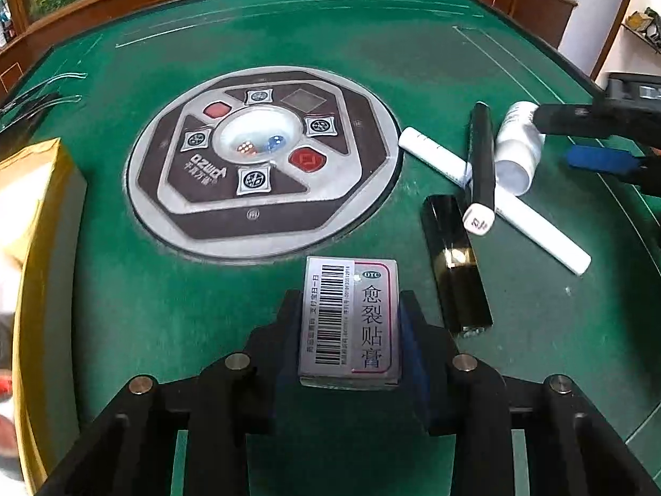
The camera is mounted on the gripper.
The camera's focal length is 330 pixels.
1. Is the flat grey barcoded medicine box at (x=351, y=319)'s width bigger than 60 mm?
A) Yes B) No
B
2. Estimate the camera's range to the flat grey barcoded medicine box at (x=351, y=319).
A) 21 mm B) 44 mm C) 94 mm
C
